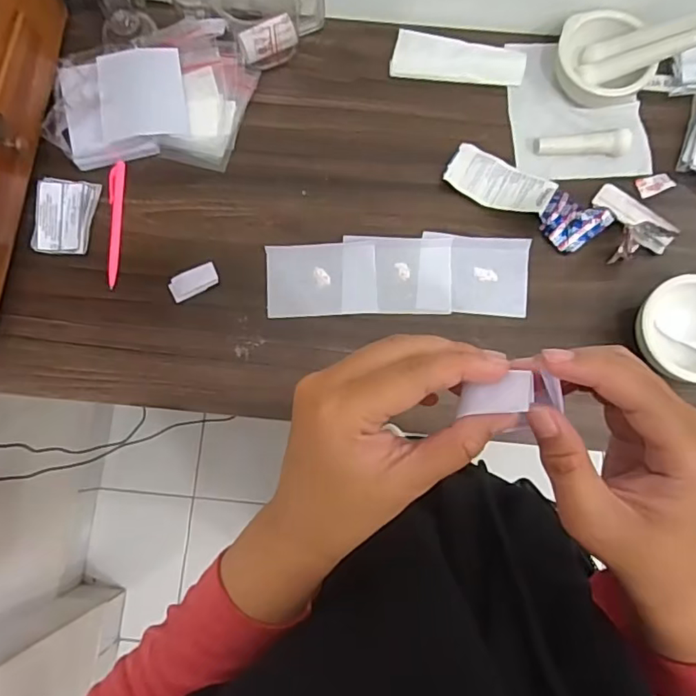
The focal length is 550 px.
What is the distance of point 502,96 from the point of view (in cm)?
59.4

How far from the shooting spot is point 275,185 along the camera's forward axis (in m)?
0.58

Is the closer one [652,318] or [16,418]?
[652,318]

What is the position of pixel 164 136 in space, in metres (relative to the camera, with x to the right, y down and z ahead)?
(-0.190, -0.219, 0.569)

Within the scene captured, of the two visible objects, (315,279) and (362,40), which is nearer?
(315,279)

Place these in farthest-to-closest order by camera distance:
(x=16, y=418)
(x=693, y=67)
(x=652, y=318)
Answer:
(x=16, y=418) → (x=693, y=67) → (x=652, y=318)

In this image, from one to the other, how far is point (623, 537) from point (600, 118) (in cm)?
51.1

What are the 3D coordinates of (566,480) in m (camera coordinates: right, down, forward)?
(0.082, 0.050, 0.205)

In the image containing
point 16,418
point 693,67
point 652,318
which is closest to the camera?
point 652,318

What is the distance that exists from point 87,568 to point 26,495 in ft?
1.28

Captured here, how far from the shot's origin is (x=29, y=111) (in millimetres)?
519

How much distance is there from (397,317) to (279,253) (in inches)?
5.31

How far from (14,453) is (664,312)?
3.032ft

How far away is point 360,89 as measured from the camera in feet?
1.98

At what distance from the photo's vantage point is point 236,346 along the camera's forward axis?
545 millimetres

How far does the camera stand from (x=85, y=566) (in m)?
1.23

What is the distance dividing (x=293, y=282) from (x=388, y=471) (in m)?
0.36

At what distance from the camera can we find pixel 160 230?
564mm

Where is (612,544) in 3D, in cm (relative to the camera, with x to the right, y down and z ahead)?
(9.9, 7.4, 20.6)

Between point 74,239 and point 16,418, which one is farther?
point 16,418

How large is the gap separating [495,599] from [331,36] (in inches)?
23.72

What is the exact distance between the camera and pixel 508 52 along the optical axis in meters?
0.59

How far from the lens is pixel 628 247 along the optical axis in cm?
54.9
